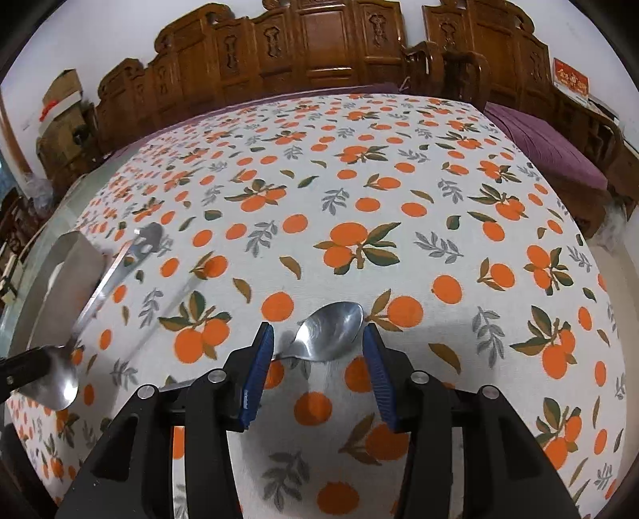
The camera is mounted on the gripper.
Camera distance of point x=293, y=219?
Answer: Roughly 20.1 cm
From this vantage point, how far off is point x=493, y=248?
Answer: Roughly 15.5 cm
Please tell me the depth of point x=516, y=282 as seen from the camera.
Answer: Roughly 13.5 cm
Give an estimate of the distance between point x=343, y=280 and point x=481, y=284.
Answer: Roughly 9.7 cm
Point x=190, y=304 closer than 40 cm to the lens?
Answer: Yes
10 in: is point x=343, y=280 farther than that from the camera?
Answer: No
